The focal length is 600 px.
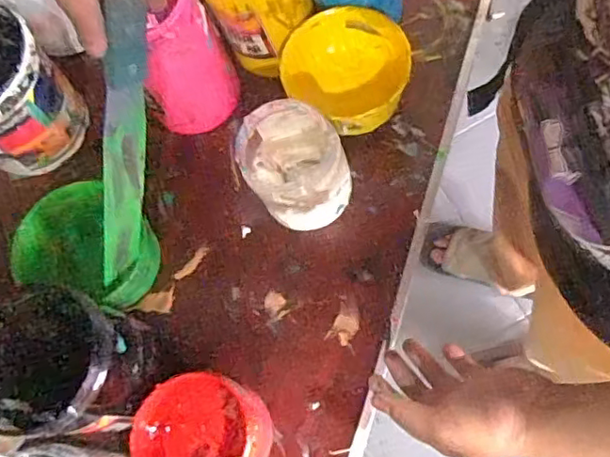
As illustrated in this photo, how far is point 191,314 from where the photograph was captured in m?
0.541

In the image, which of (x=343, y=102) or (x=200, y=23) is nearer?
(x=200, y=23)

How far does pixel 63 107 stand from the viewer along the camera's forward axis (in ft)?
1.888

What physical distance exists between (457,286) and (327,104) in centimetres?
72.9

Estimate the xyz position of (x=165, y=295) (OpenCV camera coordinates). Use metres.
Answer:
(-0.124, 0.060, 0.550)

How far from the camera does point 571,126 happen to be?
31.9 cm

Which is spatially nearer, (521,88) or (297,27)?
(521,88)

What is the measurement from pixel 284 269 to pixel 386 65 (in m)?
0.214

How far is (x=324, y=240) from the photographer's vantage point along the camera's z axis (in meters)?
0.541

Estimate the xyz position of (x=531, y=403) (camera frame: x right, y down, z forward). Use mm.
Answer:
(133, 103, 341)

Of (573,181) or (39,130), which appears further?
(39,130)

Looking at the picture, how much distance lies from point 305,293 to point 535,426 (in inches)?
9.51

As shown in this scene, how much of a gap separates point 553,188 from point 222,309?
1.010 feet

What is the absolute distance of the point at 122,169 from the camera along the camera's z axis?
0.420 meters

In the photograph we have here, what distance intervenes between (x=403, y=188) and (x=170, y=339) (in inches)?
9.68

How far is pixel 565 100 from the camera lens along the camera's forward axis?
0.320m

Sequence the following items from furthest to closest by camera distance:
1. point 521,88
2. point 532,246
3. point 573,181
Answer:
point 532,246
point 521,88
point 573,181

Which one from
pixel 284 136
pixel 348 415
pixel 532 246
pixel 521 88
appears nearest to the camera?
pixel 521 88

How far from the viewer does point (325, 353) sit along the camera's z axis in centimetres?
50.8

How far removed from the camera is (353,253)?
0.532m

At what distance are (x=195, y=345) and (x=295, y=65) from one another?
26.8cm

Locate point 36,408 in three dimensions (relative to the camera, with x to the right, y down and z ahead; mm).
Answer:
(-186, 126, 439)

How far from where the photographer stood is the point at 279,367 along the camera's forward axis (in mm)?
513
